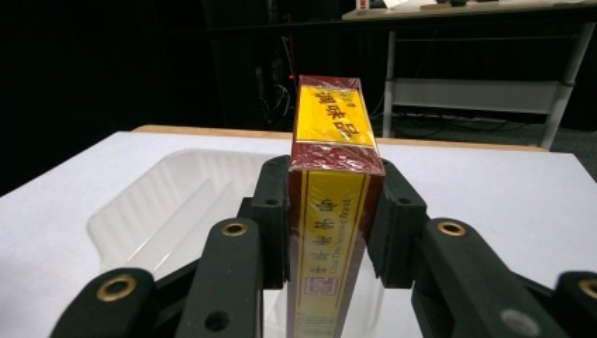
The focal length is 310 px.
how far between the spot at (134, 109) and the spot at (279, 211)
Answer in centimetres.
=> 139.8 cm.
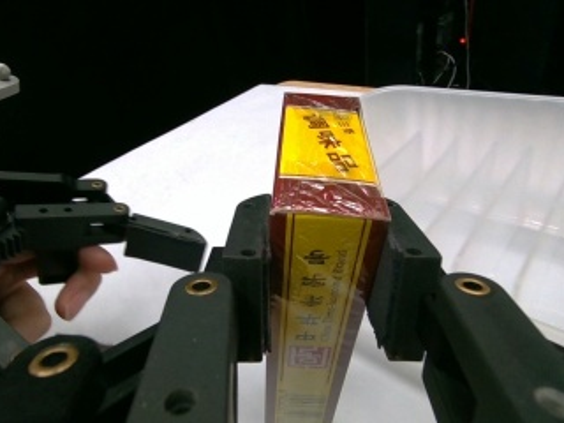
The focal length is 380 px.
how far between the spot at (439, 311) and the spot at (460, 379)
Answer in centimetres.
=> 1.2 cm.
